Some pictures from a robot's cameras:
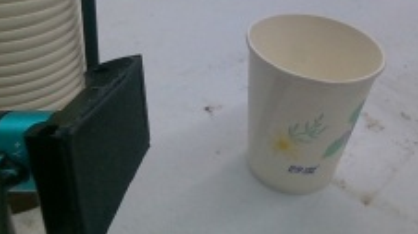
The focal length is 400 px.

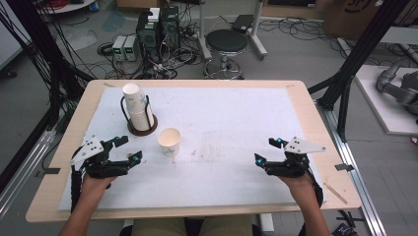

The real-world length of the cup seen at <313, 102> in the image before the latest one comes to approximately 98 millimeters.
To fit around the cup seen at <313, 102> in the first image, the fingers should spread 58 millimeters.
